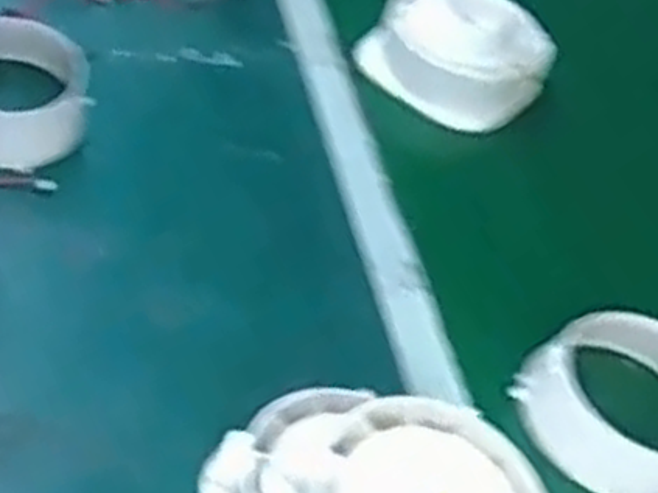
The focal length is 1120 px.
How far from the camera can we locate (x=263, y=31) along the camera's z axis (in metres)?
1.042

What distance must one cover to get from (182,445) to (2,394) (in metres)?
0.123

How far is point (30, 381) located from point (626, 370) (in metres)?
0.402

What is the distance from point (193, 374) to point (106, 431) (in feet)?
0.249

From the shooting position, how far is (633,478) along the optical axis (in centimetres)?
81.8

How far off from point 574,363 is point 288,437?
0.233 metres

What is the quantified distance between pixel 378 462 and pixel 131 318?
0.769ft

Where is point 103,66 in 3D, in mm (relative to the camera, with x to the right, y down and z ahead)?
(-189, -153, 938)

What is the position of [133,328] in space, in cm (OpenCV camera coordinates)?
(-13.7, 5.9, 78.8)

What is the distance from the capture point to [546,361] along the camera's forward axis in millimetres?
839

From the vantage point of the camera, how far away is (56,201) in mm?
845

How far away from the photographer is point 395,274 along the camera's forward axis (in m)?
0.889

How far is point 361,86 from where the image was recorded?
1.050m

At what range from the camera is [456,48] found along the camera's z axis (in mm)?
1028

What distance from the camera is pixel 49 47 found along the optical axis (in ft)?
2.988

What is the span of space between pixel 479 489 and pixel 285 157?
14.48 inches

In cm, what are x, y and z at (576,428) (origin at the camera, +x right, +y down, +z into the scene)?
(15.9, 12.2, 83.1)

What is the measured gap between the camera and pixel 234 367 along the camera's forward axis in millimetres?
789
